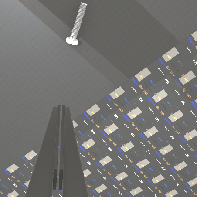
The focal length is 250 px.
Along the approach axis only, how far from the fingertips to the bolt? I need it in millimeters. Use a full sentence.
Along the gripper's pointing direction, the bolt lies ahead of the fingertips by 271 millimeters.
Left or right: which way must the jaws travel to line up with the bolt? Use a full sentence.
For alignment with the bolt, the direction of travel is right.
